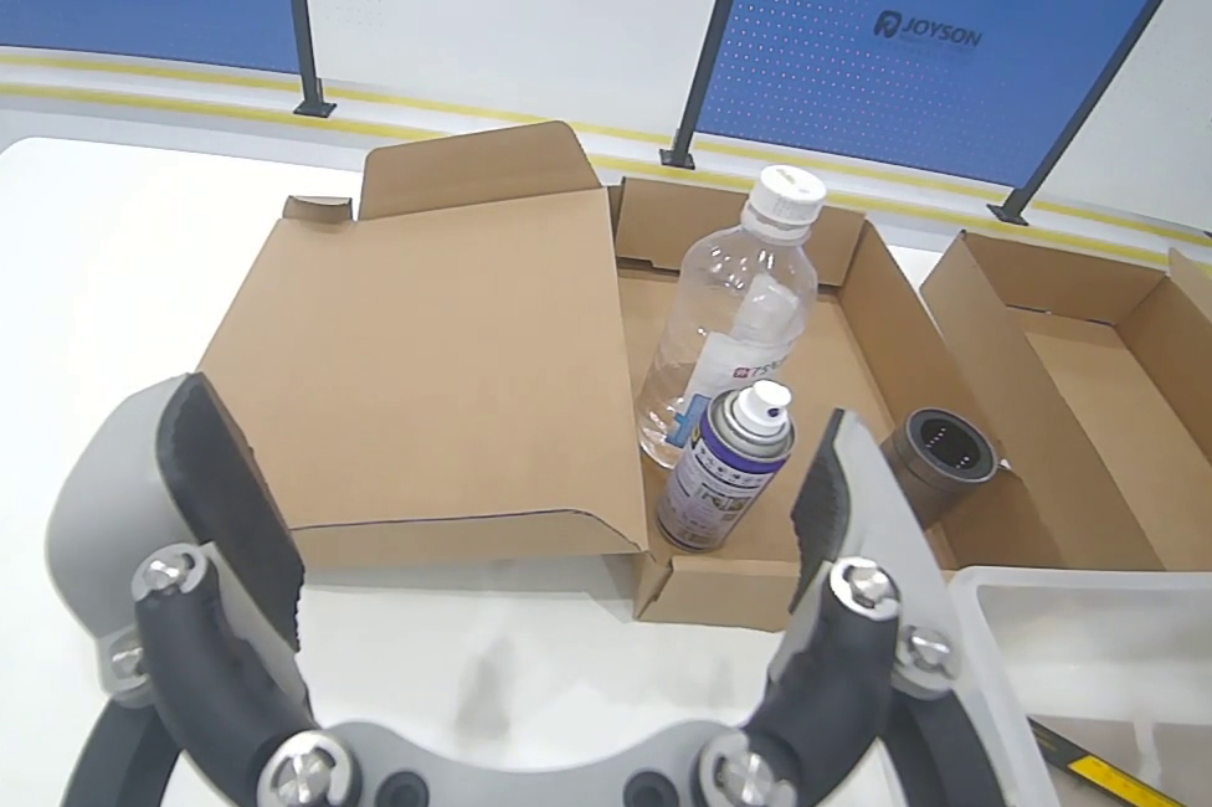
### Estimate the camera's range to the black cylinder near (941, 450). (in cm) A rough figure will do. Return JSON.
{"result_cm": 33}

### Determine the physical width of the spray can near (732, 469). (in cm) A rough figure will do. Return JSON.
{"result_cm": 4}

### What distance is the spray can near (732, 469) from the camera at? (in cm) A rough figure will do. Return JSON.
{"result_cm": 27}

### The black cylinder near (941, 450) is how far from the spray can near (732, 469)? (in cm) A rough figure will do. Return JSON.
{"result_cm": 15}

